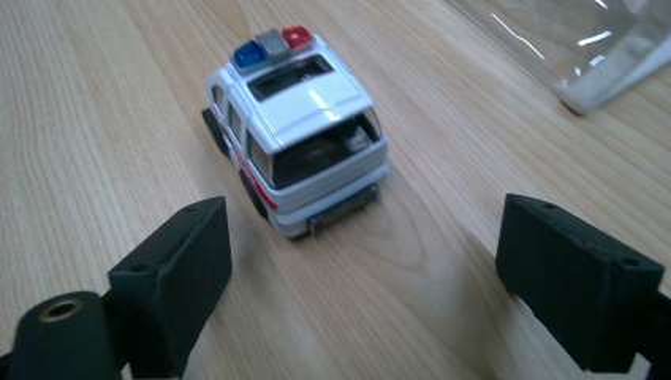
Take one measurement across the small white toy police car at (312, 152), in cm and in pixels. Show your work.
True size ≈ 5.3 cm
Endpoints: (246, 43), (349, 211)
Size in the image = √((349 - 246)² + (211 - 43)²) = 197 px
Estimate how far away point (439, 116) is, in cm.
13.0
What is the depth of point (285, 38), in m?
0.089
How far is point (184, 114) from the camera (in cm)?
13.2
